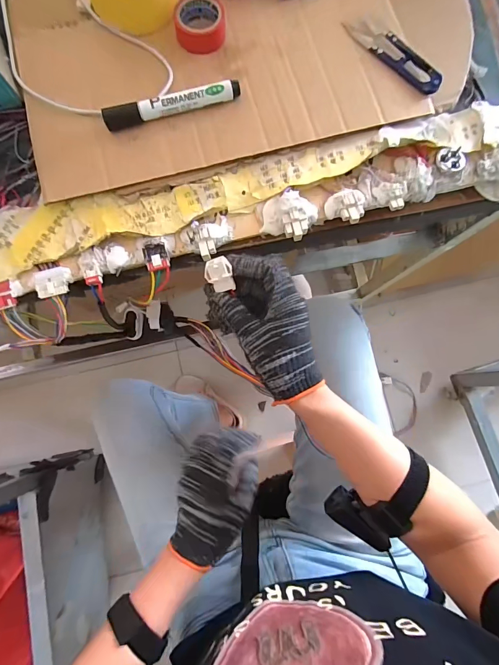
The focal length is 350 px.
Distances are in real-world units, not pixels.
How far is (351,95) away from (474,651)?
449 millimetres

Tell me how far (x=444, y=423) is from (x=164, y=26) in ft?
3.641

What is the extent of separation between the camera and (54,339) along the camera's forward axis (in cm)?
34.9

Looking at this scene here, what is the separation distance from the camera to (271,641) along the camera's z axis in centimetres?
24.3

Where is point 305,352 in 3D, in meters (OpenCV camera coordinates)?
(0.050, 0.017, 0.313)

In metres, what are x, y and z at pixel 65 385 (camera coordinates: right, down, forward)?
(-0.540, 0.156, 1.026)

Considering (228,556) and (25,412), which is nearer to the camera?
(228,556)

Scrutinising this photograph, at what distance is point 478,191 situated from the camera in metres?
0.368

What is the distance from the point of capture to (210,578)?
1.481 feet

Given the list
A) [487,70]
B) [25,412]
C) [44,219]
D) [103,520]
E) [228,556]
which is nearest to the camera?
[44,219]

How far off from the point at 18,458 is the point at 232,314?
42.16 inches

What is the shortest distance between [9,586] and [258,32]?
1111mm

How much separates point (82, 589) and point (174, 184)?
905 millimetres

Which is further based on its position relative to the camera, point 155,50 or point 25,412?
point 25,412

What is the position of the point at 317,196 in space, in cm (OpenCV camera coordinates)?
(6.6, -13.2, 33.9)

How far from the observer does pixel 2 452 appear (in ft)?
3.448

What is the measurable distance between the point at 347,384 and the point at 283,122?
0.318 metres

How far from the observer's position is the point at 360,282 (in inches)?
35.74

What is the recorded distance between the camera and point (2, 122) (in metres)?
0.358

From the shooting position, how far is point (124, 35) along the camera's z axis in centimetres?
35.7

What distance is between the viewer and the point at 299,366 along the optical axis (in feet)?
1.010

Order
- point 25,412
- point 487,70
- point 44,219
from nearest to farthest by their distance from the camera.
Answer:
point 44,219 → point 487,70 → point 25,412

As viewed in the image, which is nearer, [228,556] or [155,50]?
[155,50]
